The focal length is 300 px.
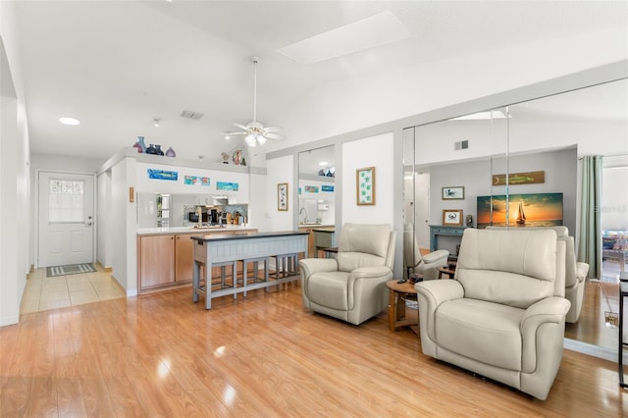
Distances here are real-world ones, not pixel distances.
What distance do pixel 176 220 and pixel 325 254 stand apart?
9.15ft

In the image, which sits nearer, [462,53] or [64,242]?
[462,53]

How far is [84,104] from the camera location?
476 cm

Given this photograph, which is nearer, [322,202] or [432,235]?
[432,235]

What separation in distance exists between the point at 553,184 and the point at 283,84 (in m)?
3.91

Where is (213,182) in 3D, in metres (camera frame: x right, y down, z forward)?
(-1.89, -0.51, 5.68)

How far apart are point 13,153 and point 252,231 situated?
3423mm

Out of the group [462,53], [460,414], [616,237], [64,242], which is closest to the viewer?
[460,414]

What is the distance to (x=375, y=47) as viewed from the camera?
3.58m

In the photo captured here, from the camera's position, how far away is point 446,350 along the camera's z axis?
236cm

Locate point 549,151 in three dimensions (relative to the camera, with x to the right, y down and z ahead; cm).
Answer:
(221, -54, 284)

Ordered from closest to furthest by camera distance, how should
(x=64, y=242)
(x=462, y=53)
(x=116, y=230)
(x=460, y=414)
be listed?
(x=460, y=414)
(x=462, y=53)
(x=116, y=230)
(x=64, y=242)

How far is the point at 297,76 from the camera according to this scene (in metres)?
4.69

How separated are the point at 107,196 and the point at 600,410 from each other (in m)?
7.30

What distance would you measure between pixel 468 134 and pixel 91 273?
6.85 meters

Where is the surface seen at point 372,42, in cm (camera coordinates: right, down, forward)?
(67, -192, 350)

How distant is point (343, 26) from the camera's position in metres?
3.31

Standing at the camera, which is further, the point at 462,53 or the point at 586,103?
the point at 462,53

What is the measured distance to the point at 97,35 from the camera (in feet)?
11.0

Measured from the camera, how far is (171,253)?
4.74 metres

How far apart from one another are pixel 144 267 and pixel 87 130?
309cm

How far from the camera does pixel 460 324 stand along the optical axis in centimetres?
224

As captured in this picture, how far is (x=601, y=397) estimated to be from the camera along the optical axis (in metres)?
2.01
